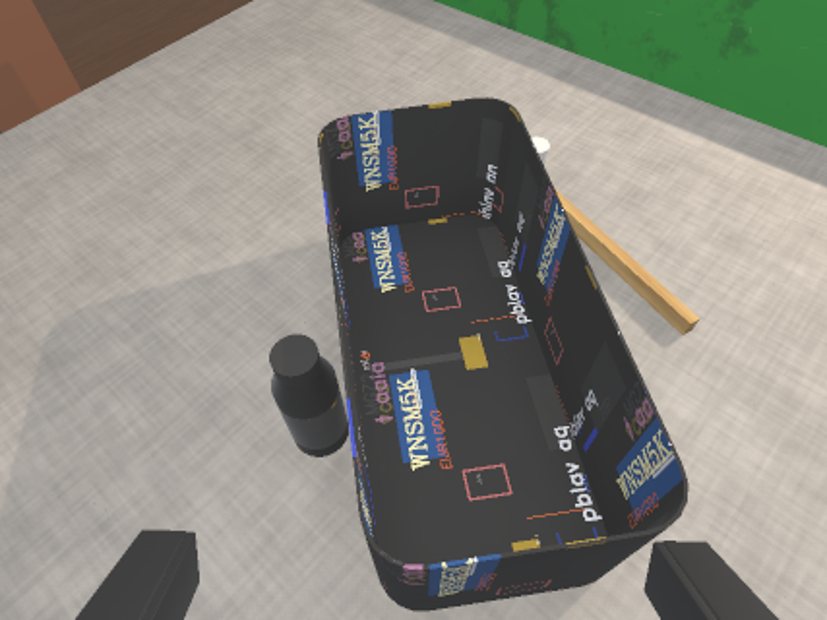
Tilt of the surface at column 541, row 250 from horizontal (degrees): 90 deg
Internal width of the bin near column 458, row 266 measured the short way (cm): 15 cm
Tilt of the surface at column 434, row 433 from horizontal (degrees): 0 deg
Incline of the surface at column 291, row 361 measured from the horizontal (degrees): 0 deg
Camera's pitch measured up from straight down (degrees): 36 deg
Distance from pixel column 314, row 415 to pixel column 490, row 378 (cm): 15 cm
